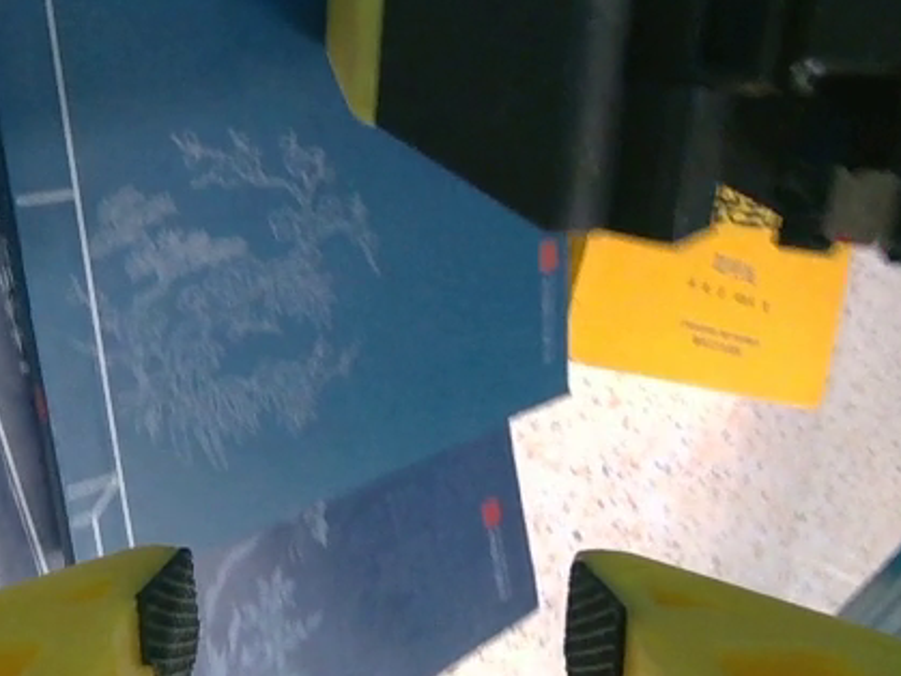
Question: Relative to the hand, does the yellow book seen at <725, 311> fall on the left or right?
Answer: right

Question: what's the forward distance to the yellow book seen at <725, 311> from the fingertips along the gripper's axis
Answer in cm.
Answer: 16.8 cm

